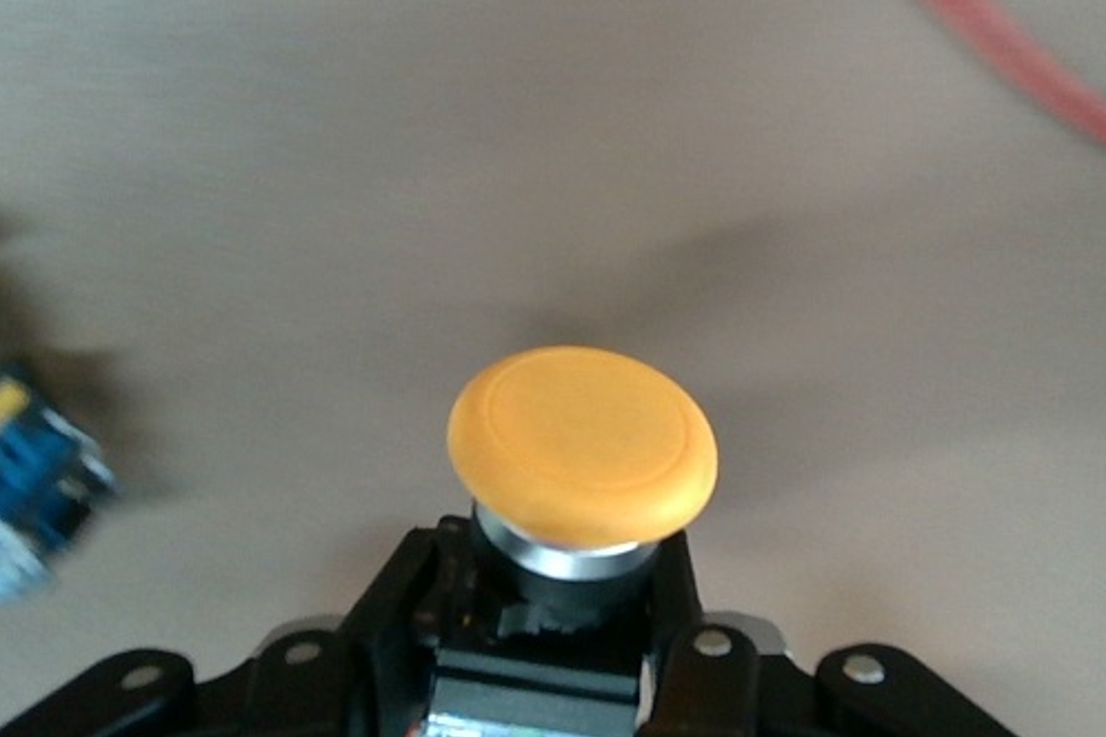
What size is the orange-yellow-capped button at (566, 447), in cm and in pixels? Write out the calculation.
Physical size ~ 4.0 cm
Endpoints: (449, 447), (714, 447)
Apparent size = 714 - 449 = 265 px
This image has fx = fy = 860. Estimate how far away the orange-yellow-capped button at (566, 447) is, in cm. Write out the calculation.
Depth = focal length * physical size / apparent size = 860 * 4.0 / 265 = 13.0 cm
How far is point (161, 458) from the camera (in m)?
0.198
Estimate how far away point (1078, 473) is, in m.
0.182
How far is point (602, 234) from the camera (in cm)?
16.4
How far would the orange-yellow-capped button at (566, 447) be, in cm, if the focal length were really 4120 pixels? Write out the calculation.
Depth = focal length * physical size / apparent size = 4120 * 4.0 / 265 = 62.2 cm
